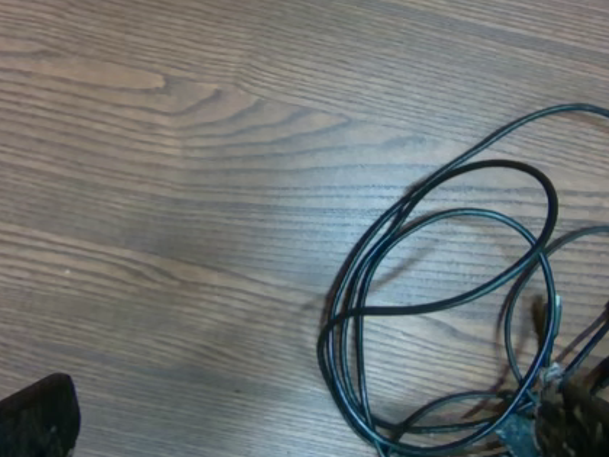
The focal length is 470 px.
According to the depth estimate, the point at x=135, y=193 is 32.2 cm from the camera.
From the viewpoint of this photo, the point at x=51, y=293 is 31.5 cm away.
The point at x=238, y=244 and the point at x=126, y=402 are 12.9 cm apart.
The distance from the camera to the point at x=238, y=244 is 32.4 cm.
